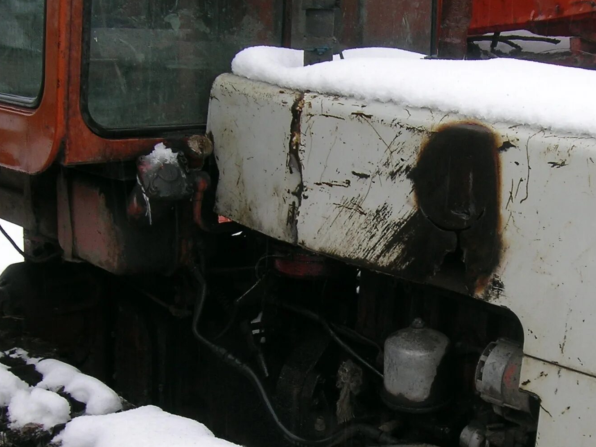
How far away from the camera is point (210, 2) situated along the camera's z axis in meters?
2.59

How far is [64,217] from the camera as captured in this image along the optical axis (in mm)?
2788

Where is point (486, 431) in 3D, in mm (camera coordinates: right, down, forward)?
(422, 466, 2049)

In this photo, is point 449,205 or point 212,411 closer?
point 449,205

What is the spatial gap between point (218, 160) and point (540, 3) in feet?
5.34

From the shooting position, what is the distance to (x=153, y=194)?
2347mm

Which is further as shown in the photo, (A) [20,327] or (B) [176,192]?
(A) [20,327]

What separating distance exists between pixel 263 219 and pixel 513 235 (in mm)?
733

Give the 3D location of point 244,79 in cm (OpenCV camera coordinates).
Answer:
(-13, -36, 244)

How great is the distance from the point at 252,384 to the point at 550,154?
1.31m

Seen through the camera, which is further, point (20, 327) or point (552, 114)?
point (20, 327)

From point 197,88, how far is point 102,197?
1.28 ft

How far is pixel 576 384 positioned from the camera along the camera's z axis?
5.82 feet

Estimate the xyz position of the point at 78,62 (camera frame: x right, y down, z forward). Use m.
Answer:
(-0.52, -0.38, 2.36)

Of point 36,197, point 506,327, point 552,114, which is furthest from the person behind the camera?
point 36,197

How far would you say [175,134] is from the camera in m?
2.56

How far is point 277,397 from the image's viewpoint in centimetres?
257

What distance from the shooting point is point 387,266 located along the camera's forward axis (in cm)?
206

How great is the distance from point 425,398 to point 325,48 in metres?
0.90

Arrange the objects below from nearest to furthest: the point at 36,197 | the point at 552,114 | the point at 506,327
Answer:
the point at 552,114
the point at 506,327
the point at 36,197

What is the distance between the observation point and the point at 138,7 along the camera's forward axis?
246cm

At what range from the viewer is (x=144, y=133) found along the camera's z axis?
2.50 metres

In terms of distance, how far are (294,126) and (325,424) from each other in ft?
2.69
